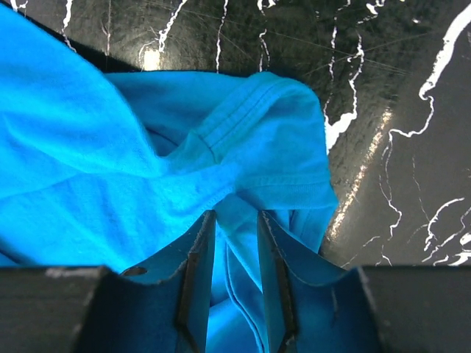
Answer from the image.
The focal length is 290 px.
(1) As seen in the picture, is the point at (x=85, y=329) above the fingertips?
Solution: no
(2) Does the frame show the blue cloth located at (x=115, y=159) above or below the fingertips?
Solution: above
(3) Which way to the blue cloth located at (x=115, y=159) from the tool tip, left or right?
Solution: left
